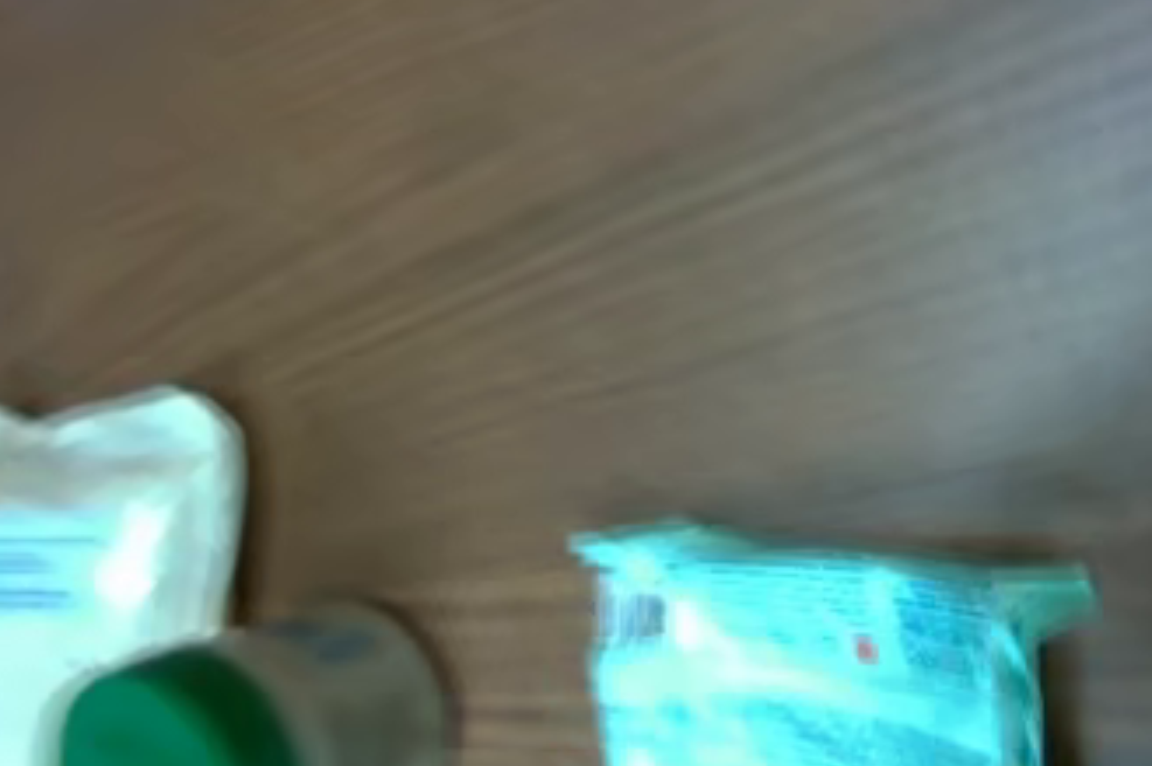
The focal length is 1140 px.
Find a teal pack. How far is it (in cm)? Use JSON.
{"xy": [814, 676], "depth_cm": 25.5}
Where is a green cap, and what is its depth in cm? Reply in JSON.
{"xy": [176, 760], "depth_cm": 26.1}
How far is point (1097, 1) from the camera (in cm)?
23.1
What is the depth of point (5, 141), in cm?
37.7
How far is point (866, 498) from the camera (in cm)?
26.8
